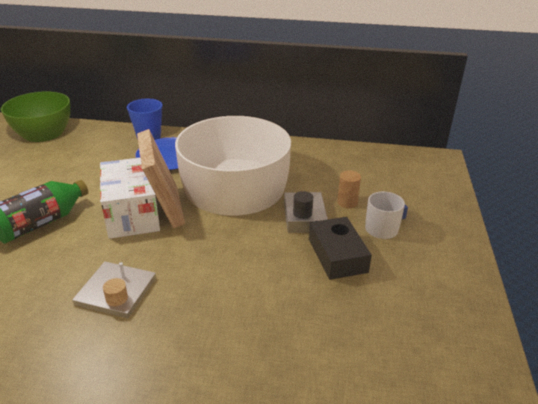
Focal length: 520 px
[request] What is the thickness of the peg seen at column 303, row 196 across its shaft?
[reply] 1.4 inches
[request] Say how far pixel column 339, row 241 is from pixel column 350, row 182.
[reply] 5.9 inches
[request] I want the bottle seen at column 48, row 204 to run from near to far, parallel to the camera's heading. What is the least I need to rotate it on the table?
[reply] 43°
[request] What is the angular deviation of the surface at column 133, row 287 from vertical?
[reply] 90°
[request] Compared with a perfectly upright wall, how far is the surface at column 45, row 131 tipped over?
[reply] 24°
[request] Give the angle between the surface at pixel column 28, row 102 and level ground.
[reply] 79°
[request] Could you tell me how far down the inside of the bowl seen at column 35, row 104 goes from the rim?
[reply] 2.7 inches
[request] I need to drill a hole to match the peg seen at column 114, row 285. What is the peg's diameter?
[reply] 1.3 inches
